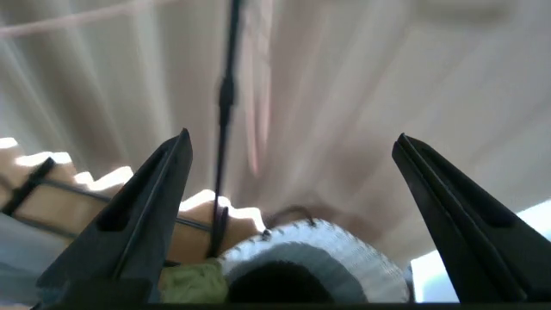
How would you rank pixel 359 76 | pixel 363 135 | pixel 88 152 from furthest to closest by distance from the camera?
1. pixel 88 152
2. pixel 363 135
3. pixel 359 76

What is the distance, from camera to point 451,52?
516 millimetres

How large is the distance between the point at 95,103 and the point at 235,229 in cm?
65.0

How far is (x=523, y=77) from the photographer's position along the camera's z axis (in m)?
0.536

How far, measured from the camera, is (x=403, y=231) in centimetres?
105.8

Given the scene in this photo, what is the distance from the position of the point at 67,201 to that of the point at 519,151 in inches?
55.42

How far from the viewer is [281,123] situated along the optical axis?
72.0 centimetres

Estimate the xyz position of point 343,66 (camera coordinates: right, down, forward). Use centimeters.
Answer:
(14.1, -18.4, 56.9)

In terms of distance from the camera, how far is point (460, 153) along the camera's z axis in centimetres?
73.5

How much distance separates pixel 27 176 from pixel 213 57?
94.9 centimetres

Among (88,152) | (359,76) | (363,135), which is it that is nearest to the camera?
(359,76)

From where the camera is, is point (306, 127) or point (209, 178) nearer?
point (306, 127)

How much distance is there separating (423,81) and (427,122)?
0.128 meters

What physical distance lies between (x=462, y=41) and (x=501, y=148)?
35.7cm

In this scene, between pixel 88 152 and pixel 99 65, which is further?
pixel 88 152

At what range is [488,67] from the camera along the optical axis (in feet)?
1.731

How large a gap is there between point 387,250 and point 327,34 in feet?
3.248

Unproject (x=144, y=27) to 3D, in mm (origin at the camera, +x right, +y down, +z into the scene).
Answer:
(-260, -259, 556)

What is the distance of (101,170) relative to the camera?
1036 mm

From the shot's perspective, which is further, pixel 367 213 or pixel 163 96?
pixel 367 213

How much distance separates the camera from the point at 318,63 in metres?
0.567

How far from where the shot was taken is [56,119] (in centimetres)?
82.8

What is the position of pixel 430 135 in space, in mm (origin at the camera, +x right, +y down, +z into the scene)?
(384, -54, 687)
